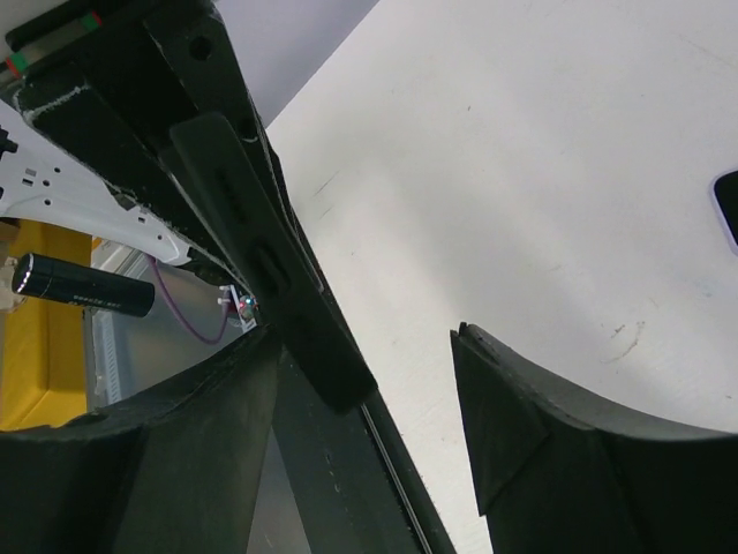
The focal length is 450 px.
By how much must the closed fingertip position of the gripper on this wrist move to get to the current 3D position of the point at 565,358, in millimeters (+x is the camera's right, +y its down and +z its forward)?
(174, 51, 246)

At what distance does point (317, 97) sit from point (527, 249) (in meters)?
0.44

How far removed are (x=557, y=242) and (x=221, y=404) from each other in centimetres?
40.1

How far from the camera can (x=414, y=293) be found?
1.664 feet

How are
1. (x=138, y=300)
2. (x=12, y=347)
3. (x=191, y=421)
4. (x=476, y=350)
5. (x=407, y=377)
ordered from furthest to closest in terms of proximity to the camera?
(x=12, y=347) → (x=138, y=300) → (x=407, y=377) → (x=476, y=350) → (x=191, y=421)

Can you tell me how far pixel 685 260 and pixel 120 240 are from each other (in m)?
0.55

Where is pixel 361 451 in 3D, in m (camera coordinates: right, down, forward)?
(-0.010, 0.188, 0.492)

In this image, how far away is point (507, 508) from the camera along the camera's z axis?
94mm

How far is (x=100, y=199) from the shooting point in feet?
1.44

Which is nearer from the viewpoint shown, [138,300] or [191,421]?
[191,421]

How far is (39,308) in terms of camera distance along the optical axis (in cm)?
216.1

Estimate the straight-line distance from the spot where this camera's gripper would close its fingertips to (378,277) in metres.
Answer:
0.40

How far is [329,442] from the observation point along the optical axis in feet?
1.71

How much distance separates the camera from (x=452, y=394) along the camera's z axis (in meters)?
0.45

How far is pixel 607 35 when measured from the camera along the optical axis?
0.46 metres

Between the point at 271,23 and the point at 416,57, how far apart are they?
9.29 inches

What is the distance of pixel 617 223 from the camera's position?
15.83 inches

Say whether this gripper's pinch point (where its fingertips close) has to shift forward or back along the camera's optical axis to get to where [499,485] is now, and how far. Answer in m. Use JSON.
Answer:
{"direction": "back", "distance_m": 0.051}

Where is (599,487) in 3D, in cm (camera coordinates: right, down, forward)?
(2.9, 2.7, 5.7)

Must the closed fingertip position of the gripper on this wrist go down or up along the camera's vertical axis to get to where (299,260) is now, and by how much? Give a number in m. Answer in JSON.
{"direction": "up", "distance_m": 0.022}

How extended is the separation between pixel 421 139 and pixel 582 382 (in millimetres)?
342

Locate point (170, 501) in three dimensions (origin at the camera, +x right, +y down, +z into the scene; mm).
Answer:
(-31, 34, 68)

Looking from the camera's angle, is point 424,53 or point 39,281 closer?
point 424,53

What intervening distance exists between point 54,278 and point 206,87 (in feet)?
2.25

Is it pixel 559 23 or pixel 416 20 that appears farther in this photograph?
pixel 416 20

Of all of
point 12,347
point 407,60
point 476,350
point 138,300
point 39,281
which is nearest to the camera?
point 476,350

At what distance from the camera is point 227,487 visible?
9.5cm
